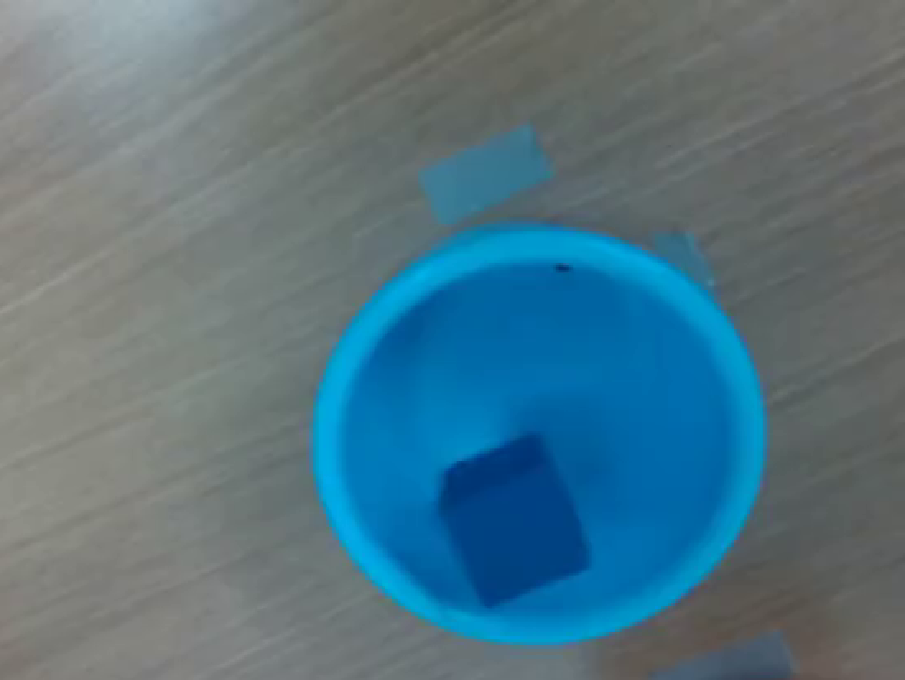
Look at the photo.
**Question:** Tell me how wide the blue cup is. (in millimetres) Tell me briefly.
**Answer:** Looks like 100 mm.

